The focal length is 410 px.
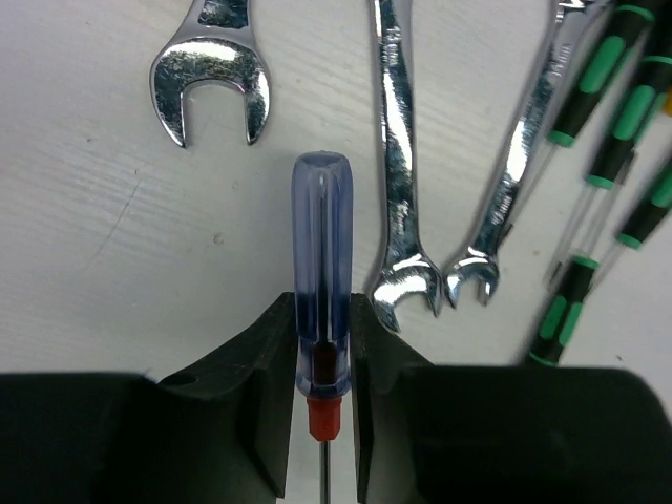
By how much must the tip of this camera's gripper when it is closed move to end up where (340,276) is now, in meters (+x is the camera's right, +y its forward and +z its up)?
(0.006, -0.019, 0.010)

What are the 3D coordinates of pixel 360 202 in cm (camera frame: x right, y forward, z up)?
(0.8, 15.6, 2.1)

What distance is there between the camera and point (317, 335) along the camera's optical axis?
13.0cm

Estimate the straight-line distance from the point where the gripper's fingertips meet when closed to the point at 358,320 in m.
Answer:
0.038

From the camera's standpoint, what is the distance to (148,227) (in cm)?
14.4

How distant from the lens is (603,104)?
16.4 centimetres

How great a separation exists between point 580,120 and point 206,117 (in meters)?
0.139

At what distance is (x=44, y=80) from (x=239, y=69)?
5.9 cm

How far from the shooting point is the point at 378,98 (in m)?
0.146

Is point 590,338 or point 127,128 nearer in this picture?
point 127,128

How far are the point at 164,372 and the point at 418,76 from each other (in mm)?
148

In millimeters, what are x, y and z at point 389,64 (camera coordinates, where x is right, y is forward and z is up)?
(17, 142, 67)

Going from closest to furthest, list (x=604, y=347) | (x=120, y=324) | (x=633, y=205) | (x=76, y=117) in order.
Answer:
(x=76, y=117) → (x=120, y=324) → (x=633, y=205) → (x=604, y=347)

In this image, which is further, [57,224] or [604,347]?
[604,347]

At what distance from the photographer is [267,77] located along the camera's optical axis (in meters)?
0.135

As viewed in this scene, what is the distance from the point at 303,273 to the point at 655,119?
16.3 cm

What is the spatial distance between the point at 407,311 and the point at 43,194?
0.459 ft

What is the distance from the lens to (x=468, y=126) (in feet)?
0.511

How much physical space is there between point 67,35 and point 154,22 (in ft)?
0.084

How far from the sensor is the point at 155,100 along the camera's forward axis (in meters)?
0.130

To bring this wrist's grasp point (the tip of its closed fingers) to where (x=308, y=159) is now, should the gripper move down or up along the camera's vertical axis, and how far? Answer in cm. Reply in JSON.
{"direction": "up", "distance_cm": 4.7}

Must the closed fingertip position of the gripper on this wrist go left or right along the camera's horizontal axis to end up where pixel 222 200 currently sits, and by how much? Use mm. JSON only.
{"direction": "left", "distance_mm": 36}

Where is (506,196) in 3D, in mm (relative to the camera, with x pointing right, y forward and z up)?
(68, 166, 25)

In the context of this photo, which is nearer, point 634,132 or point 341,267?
point 341,267

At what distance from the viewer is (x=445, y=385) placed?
0.034m

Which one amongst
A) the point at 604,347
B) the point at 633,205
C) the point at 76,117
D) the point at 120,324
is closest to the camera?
the point at 76,117

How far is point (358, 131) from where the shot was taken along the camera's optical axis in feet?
0.486
